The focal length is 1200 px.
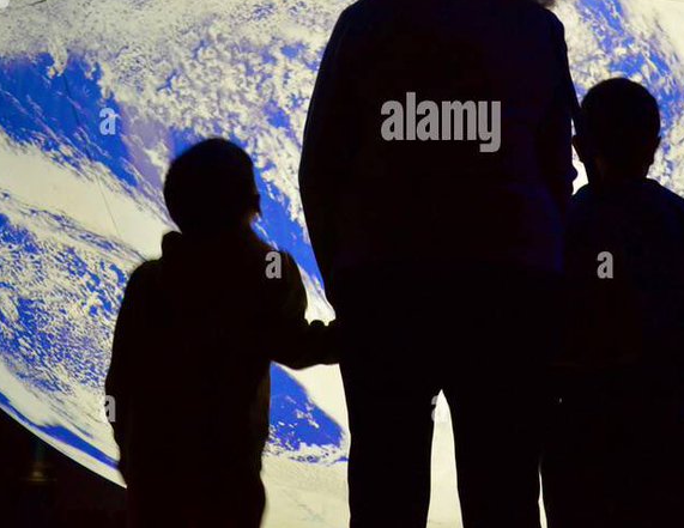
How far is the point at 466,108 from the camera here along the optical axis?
1.47 metres

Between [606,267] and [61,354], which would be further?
[61,354]

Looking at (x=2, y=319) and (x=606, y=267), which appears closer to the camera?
(x=606, y=267)

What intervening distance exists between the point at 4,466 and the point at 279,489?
244 inches

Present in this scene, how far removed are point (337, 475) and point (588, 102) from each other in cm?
97

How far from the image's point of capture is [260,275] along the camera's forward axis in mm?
1906

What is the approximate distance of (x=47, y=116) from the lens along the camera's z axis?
2.40m

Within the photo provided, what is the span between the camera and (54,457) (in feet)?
30.4

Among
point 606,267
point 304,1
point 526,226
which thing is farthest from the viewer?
point 304,1

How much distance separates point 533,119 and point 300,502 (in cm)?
132

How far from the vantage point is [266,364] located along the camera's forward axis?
6.17ft

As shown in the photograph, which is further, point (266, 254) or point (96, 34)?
point (96, 34)

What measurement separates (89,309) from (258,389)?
2.30ft

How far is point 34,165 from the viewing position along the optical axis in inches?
96.4

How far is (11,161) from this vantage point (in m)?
2.47

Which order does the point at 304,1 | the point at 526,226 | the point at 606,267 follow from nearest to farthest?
the point at 526,226, the point at 606,267, the point at 304,1

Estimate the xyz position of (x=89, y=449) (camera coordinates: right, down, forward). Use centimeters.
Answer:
(-55, 41, 276)

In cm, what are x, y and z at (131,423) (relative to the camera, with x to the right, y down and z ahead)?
(-32, 24, 188)

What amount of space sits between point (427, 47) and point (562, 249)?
31cm

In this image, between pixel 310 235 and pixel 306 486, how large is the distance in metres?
1.15

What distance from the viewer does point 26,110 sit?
7.94ft

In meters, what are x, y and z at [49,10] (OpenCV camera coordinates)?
(-0.56, -0.49, 2.33)

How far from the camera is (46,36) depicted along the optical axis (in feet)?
7.69
